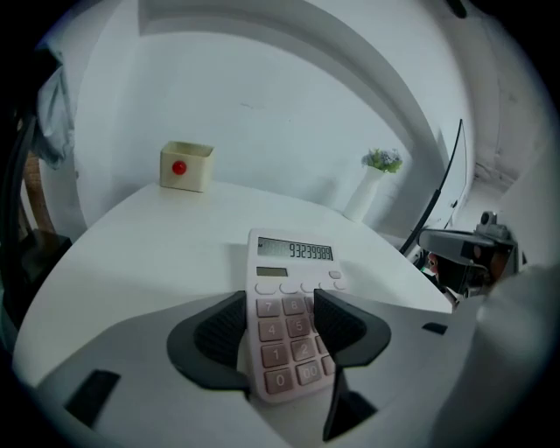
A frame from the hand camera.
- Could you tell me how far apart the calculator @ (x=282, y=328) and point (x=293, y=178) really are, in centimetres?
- 57.2 cm
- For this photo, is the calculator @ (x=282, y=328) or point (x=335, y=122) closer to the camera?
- The calculator @ (x=282, y=328)
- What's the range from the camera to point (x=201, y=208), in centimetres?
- 24.3 cm
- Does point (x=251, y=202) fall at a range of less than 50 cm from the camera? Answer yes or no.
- Yes
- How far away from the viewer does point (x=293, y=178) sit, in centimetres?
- 58.1 cm
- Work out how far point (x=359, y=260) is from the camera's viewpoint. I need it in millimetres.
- 270 mm
